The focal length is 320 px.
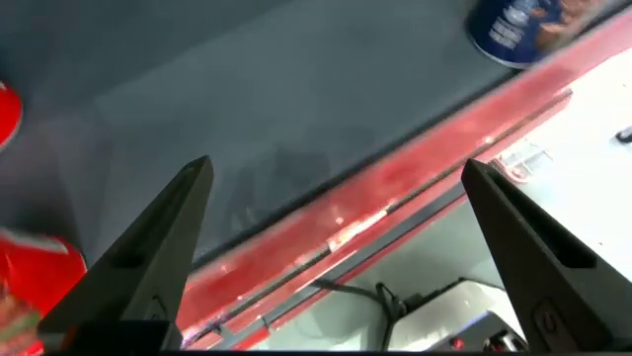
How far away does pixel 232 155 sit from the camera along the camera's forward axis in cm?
20.5

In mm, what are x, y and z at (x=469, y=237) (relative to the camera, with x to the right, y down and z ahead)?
(557, 186, 1150)

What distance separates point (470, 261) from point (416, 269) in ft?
0.663

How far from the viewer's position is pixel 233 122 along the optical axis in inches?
8.43

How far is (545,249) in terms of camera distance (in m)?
0.083

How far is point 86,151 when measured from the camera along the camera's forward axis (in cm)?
21.0

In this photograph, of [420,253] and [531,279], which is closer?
[531,279]

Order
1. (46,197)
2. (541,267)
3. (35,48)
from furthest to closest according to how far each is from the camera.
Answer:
(35,48)
(46,197)
(541,267)

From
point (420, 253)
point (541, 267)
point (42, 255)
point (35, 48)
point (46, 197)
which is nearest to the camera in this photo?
point (541, 267)

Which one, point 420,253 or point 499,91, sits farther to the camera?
point 420,253

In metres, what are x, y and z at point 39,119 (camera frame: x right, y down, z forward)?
(-0.186, -0.045, 0.219)

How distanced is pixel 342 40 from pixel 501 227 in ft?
0.597

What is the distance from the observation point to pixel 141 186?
20.1 centimetres

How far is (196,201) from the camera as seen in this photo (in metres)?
0.108

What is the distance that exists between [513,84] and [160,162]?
0.240 metres

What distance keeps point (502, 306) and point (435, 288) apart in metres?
0.242

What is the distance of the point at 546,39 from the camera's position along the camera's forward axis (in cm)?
20.0

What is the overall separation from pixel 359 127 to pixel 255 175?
73 mm

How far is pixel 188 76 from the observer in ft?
0.749

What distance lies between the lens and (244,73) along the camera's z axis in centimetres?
22.7

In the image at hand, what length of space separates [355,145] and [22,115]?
225 millimetres

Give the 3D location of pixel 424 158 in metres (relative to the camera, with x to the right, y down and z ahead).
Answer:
(0.073, -0.018, 0.214)
